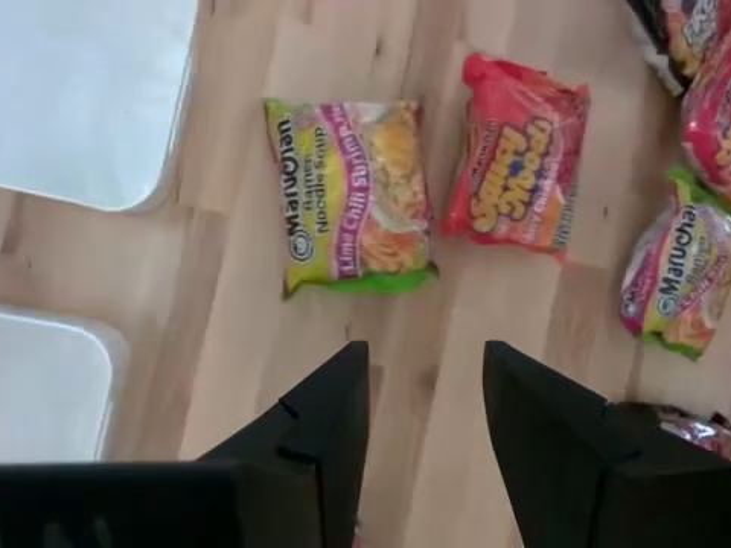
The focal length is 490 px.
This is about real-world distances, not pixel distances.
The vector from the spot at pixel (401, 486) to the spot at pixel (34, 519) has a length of 370 mm.
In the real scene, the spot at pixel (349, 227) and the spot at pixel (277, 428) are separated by 269 mm, point to point.
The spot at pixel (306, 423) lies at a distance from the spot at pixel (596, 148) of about 425 mm.
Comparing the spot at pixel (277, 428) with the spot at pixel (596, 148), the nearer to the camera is the spot at pixel (277, 428).
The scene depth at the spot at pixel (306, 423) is 68 mm.
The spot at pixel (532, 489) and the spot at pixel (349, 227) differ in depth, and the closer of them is the spot at pixel (532, 489).
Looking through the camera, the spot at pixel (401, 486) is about 373 mm away.
